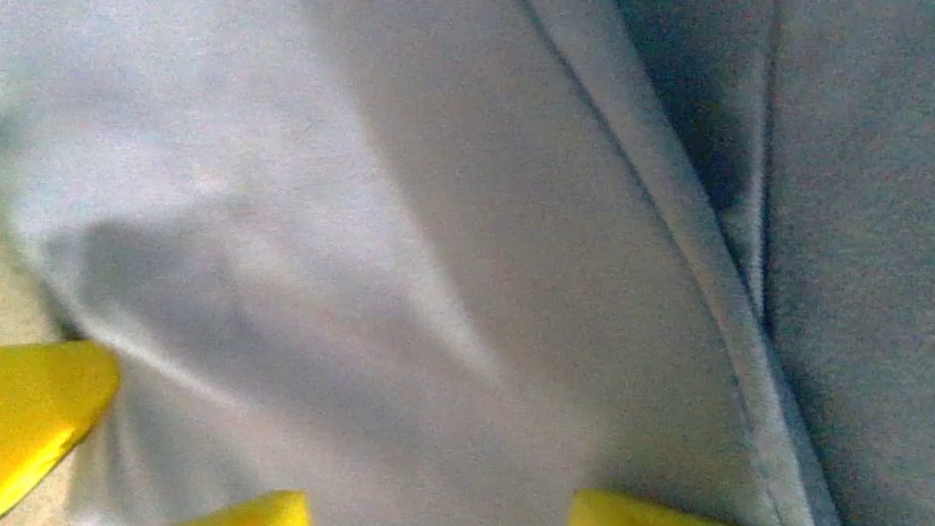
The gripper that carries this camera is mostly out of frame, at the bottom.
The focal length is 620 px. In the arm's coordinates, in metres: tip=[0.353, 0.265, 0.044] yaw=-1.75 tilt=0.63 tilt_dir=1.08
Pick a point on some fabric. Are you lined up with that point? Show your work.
Fabric: at (396, 189)
Spot straight below the gripper: (492, 472)
Gap right in the picture ~ -0.015 m
Gap up in the picture ~ 0.047 m
Picture right, in the arm's axes = (cos(yaw), sin(yaw)) = (cos(-1.75), sin(-1.75)) = (-0.178, -0.984)
Picture up, in the arm's axes = (-sin(yaw), cos(yaw)) = (0.984, -0.178)
Move = gap right * picture right + gap up * picture up = -0.015 * (-0.178, -0.984) + 0.047 * (0.984, -0.178) = (0.049, 0.006) m
Target = tip + move = (0.353, 0.265) + (0.049, 0.006) = (0.402, 0.271) m
Distance to move = sqrt(0.049**2 + 0.006**2) = 0.049 m
Lined up (within 0.02 m)? 0.049 >= 0.02, so no
